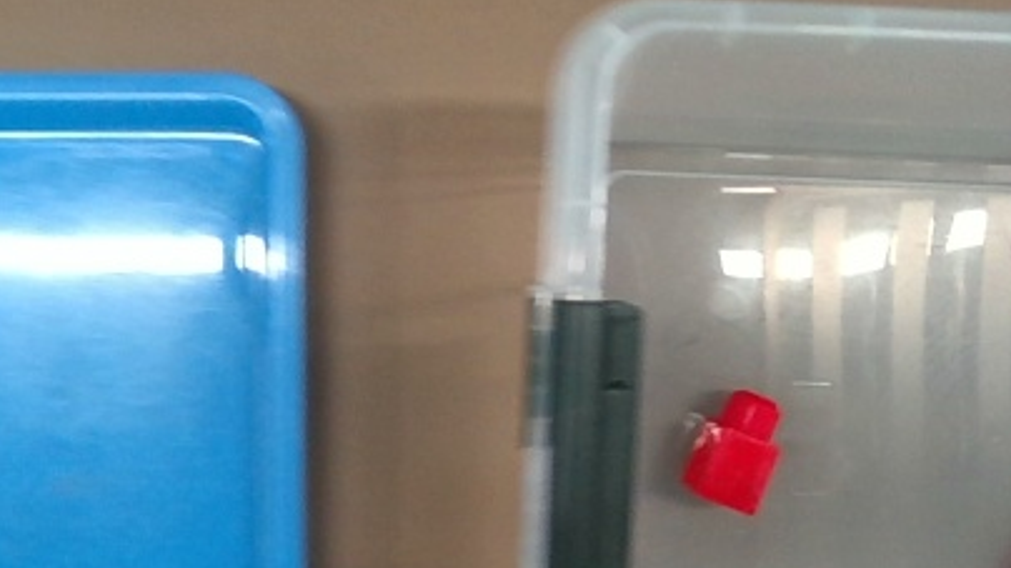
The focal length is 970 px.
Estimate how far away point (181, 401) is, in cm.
50.7
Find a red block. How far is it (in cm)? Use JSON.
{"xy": [731, 461], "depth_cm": 47.2}
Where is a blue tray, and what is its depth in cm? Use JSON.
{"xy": [38, 273], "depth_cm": 50.1}
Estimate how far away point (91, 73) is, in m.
0.465
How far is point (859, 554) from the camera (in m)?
0.513
